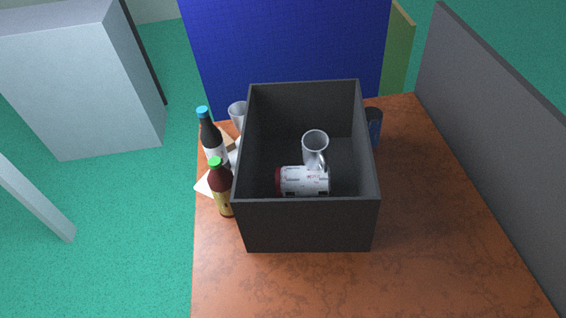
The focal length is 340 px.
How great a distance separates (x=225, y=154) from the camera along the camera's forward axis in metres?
0.995

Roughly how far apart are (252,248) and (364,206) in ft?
1.006

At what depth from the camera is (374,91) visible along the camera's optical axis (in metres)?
1.613

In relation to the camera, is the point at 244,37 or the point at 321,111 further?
the point at 244,37

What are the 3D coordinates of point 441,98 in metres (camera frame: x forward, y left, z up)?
(1.053, -0.484, 0.185)

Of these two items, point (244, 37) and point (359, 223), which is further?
point (244, 37)

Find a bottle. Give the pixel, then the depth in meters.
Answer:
(211, 137), 0.928 meters

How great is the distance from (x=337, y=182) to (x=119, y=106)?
174.8cm

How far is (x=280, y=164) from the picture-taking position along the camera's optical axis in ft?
3.410

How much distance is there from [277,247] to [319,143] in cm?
28.6

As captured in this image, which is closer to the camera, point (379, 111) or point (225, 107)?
point (379, 111)

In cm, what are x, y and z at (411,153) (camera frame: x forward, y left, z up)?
(102.8, -38.4, 1.6)

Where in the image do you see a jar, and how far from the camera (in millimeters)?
[301,182], 893 millimeters

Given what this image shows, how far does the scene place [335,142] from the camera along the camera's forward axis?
108.0 cm

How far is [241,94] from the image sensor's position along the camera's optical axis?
1.528 meters

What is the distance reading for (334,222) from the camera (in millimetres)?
735

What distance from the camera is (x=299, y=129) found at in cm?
107.2

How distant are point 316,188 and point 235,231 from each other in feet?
0.781

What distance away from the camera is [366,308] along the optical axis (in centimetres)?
74.5

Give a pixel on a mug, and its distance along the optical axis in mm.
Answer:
(315,144), 912 mm
